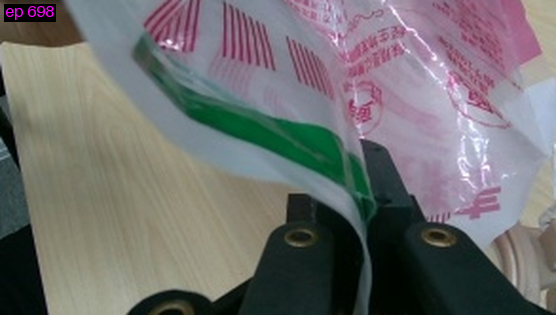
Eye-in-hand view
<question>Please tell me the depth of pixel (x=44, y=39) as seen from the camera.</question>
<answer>Approximately 14.7cm.</answer>
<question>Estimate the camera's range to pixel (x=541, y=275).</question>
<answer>Approximately 11.8cm.</answer>
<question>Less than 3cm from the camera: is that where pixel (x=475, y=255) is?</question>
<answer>No.</answer>
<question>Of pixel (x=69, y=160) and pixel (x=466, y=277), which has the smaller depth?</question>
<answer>Pixel (x=466, y=277).</answer>
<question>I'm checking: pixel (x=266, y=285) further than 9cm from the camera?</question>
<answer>No.</answer>
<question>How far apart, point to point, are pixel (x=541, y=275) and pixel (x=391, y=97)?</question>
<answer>Approximately 7.1cm.</answer>
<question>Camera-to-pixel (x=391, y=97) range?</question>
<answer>Approximately 13.3cm.</answer>
